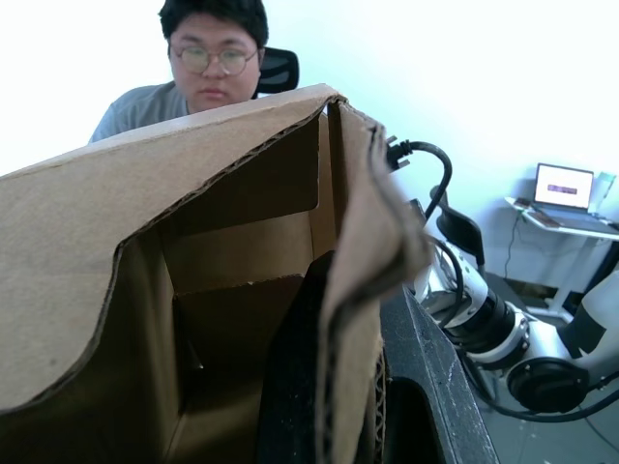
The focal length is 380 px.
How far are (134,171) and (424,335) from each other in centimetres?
5.7

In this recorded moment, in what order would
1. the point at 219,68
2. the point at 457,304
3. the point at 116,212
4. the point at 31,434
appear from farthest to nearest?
the point at 219,68
the point at 457,304
the point at 31,434
the point at 116,212

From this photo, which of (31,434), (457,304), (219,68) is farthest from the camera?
(219,68)

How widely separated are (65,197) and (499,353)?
401 millimetres

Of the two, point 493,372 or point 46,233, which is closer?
point 46,233

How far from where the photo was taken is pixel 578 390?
1.145 ft

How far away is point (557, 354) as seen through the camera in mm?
356

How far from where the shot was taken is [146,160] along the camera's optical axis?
2.41 inches

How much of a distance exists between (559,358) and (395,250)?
1.263 feet

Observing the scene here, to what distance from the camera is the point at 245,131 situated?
6.1 centimetres

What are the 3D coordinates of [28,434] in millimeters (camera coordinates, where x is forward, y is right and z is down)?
(84, -63, 46)

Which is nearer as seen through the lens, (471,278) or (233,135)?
(233,135)

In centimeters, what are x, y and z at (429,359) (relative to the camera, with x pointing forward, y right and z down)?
(6.6, 2.1, 2.2)

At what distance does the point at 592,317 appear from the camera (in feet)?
1.11

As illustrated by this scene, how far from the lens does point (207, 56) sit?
78.0 cm

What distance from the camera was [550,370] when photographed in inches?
13.83

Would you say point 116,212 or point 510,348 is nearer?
point 116,212

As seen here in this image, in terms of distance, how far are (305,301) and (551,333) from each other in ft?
1.29

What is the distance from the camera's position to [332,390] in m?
0.06

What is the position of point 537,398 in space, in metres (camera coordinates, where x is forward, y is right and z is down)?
(0.363, 0.219, 0.162)

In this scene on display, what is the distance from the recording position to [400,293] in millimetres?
73

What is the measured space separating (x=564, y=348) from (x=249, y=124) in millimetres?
414

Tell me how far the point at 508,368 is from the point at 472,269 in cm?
11.2
